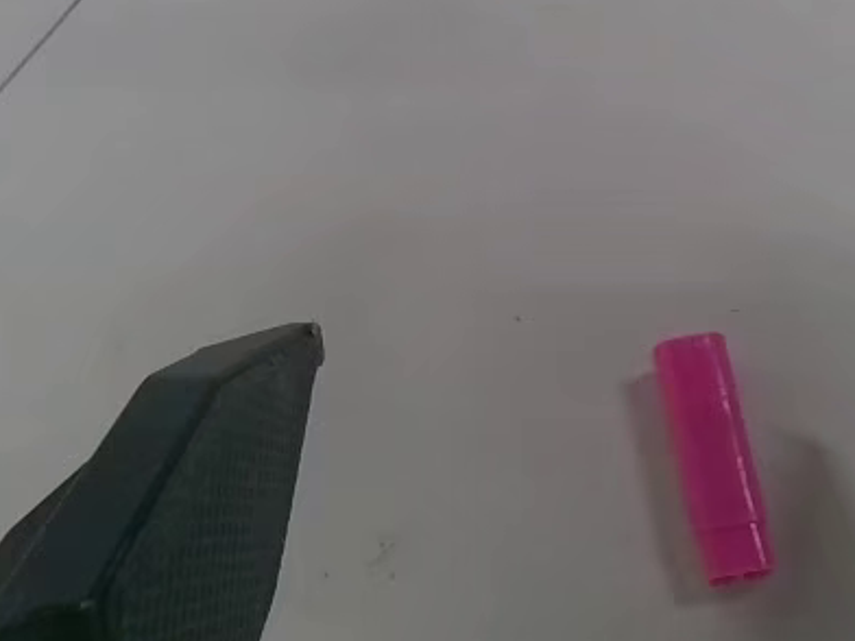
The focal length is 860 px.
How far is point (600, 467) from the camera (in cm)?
11.8
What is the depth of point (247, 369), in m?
0.079
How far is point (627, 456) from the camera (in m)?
0.119
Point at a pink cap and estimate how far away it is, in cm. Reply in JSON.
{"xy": [714, 458], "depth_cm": 11.0}
